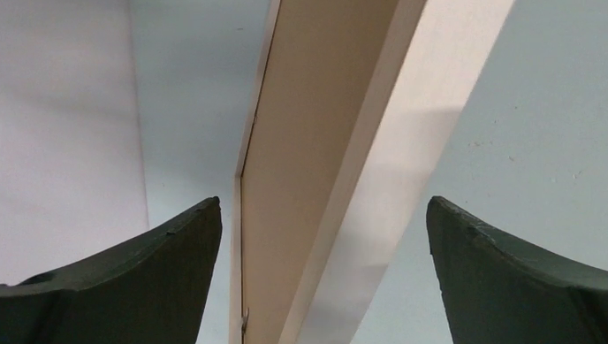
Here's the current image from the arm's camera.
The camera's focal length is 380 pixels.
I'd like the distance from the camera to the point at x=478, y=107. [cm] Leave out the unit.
30
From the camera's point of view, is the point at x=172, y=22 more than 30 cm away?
Yep
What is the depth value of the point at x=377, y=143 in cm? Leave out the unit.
10
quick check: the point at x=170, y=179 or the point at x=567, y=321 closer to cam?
point at x=567, y=321
